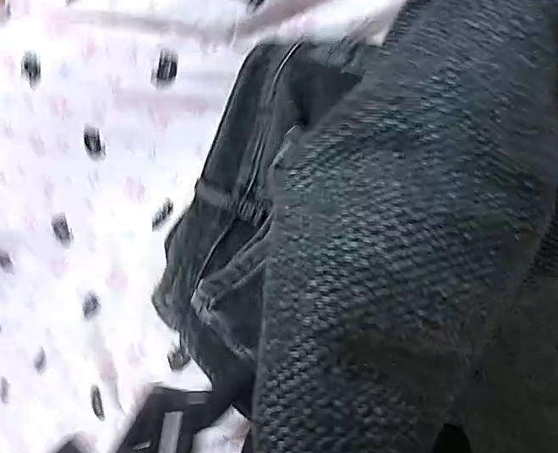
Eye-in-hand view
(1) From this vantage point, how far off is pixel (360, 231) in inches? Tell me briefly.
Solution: Its depth is about 3.1 inches.
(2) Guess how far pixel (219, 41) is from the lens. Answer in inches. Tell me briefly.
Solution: Estimated at 15.5 inches.
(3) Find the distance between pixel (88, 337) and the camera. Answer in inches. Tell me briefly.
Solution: Maybe 19.6 inches.
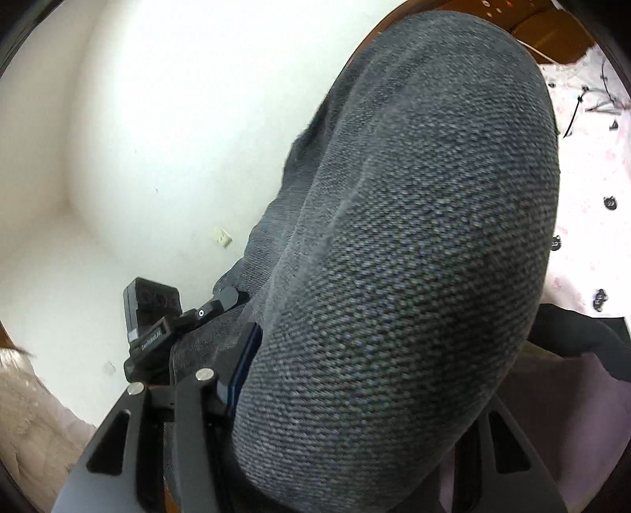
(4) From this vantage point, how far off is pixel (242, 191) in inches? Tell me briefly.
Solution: Its depth is about 39.6 inches.
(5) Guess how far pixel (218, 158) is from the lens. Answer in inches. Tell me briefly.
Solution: Estimated at 36.4 inches.
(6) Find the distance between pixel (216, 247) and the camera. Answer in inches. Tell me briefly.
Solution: Maybe 47.9 inches.
